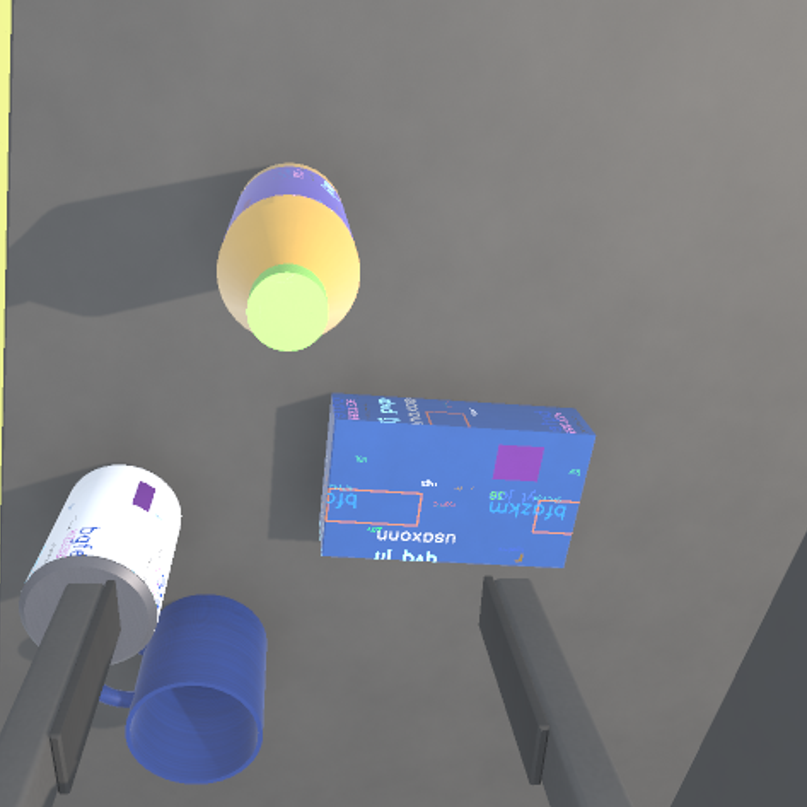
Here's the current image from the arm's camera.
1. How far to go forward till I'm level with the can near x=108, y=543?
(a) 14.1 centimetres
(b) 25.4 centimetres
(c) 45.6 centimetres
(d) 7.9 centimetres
(b)
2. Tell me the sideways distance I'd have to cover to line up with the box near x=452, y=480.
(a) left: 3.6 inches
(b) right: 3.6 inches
(b)
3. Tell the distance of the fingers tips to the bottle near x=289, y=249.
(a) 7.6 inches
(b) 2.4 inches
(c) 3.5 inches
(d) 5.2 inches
(a)
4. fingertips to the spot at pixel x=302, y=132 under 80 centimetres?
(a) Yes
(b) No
(a)
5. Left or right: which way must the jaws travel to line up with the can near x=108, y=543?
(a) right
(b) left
(b)
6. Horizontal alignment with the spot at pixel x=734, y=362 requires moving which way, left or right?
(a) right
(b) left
(a)
